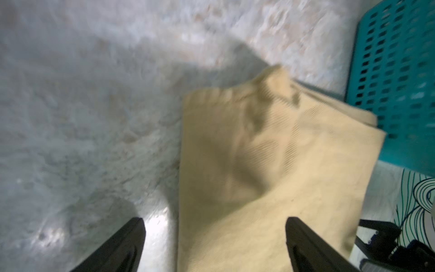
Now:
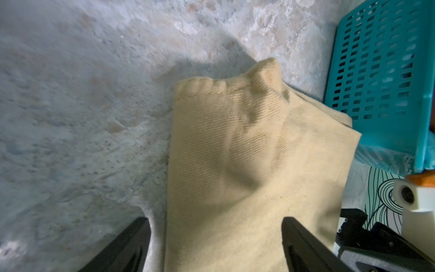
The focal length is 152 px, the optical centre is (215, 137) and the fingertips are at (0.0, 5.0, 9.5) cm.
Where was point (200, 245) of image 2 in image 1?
[209, 245]
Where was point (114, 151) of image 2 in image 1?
[131, 159]
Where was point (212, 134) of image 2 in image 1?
[218, 143]
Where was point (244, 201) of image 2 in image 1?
[252, 204]
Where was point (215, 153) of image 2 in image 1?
[222, 161]
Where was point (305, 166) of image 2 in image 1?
[320, 169]
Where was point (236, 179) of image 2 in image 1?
[243, 185]
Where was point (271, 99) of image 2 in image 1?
[278, 106]
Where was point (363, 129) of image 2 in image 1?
[391, 128]
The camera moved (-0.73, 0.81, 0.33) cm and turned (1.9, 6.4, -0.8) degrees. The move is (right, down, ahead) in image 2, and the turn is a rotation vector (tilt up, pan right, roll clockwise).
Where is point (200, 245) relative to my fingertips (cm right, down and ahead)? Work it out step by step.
Match in image 1: (209, 245)
Lens distortion: small
With the camera's turn undone = (209, 245) rotated by (-1.9, -6.4, 0.8) degrees = (190, 254)
Disparity in x = 190 − 200 = -10 px
Pixels from centre = 190 − 215 = -25 px
Depth = (focal length × move right − pixels from centre × move ahead) / disparity = (152 × (-0.73) − (-25) × 0.33) / (-10) = (-110.96 − (-8.25)) / (-10) = -102.71 / (-10) = 10.3 cm
Right of the camera ≈ -1.0 cm
Down from the camera ≈ 6.9 cm
From the fingertips = (right, down, depth) − fingertips = (-1.0, 6.9, 10.3) − (0.0, 5.0, 9.5) = (-1.0, 1.9, 0.8) cm
Between the fingers? no
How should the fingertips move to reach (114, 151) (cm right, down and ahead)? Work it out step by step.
Match in image 1: (131, 159)
Lens distortion: small, but non-square pixels can throw off triangulation
Depth ≈ 8.8 cm
Right of the camera = (x − centre x) × depth / focal length = (114 − 215) × 8.8 / 152 = -5.8 cm
Down from the camera = (y − centre y) × depth / focal length = (151 − 137) × 8.8 / 152 = 0.8 cm
From the fingertips = (right, down, depth) − fingertips = (-5.8, 0.8, 8.8) − (0.0, 5.0, 9.5) = (-5.8, -4.2, -0.7) cm
Between the fingers? no
